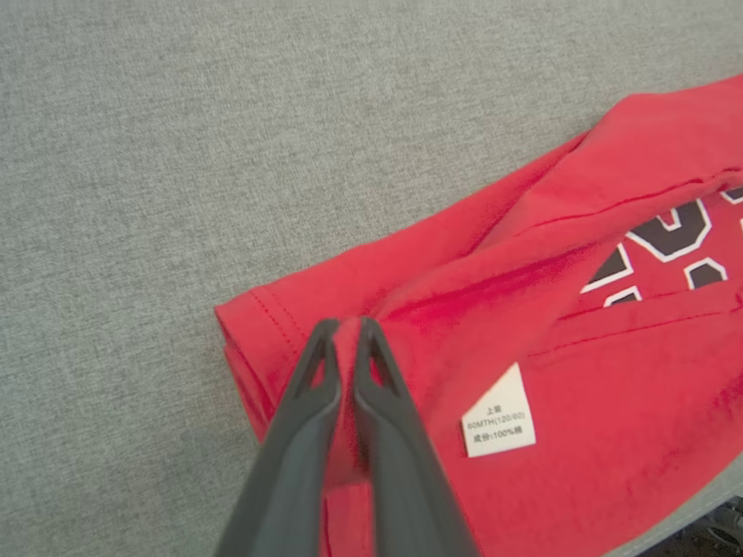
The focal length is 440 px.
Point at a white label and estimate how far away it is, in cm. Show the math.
Position in the image: (499, 422)
Edges: (462, 417), (527, 403)
Span in pixels = sqrt((527 - 462)**2 + (417 - 403)**2) = 66 px
True span ~ 2.6 cm
Distance = focal length * true span / span in pixels = 440 * 2.6 / 66 = 17.3 cm
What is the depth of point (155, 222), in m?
0.158
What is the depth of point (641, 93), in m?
0.208
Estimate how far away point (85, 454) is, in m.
0.144
